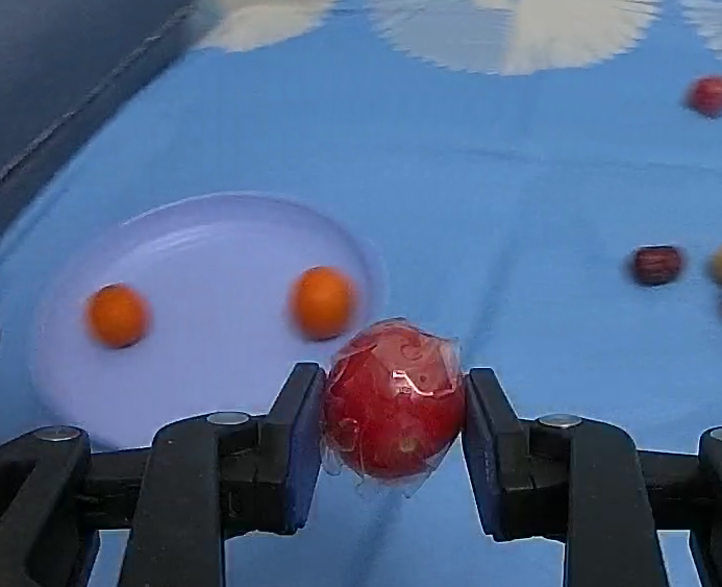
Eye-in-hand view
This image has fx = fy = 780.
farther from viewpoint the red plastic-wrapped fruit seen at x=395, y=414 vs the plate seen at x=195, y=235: The plate
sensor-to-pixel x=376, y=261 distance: 425 mm
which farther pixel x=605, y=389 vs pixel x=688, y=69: Pixel x=688, y=69
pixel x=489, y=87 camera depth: 589 mm
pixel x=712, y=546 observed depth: 82 mm
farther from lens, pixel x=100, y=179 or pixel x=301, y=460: Pixel x=100, y=179
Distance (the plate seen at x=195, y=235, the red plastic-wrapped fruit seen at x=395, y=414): 377 mm
